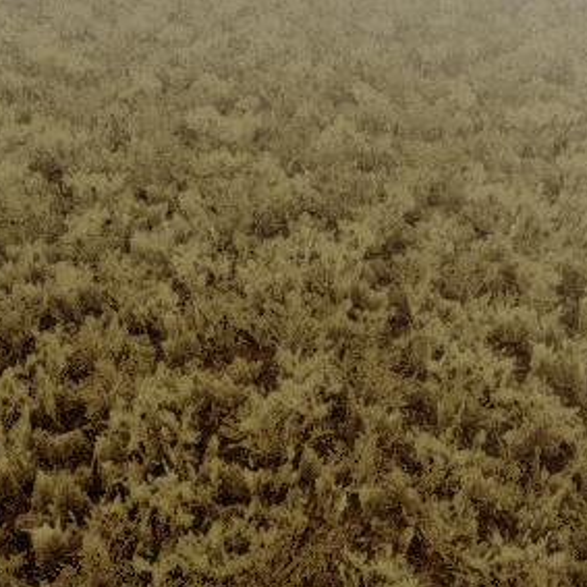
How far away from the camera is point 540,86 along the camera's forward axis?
30.1ft

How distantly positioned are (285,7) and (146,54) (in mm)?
2826

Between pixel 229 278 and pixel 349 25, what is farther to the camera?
pixel 349 25

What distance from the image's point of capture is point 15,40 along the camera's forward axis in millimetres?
10891

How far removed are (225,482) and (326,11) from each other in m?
9.71

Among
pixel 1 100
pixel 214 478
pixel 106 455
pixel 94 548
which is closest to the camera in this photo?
pixel 94 548

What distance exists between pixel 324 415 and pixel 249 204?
2.63 metres

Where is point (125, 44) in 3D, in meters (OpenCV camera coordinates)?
(-2.67, -4.04, 10.65)

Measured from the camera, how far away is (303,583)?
15.1 ft

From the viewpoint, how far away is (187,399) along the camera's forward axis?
5490 mm

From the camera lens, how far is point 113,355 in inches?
232

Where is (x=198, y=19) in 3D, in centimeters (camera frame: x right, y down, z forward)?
(-162, -471, 1107)

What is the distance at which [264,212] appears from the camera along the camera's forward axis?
7392 mm

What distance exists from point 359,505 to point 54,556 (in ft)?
6.26

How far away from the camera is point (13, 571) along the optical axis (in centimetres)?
442

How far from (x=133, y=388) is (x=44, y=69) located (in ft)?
20.8

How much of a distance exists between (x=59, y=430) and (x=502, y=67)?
28.5 ft

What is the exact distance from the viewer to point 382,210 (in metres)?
7.12

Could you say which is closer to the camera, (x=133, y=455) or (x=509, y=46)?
(x=133, y=455)

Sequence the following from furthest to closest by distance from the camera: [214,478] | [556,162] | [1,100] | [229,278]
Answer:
1. [1,100]
2. [556,162]
3. [229,278]
4. [214,478]

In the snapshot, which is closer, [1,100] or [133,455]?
[133,455]

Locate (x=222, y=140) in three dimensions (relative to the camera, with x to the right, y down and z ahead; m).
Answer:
(-0.83, -1.90, 8.09)

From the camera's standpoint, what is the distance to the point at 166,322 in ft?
19.7
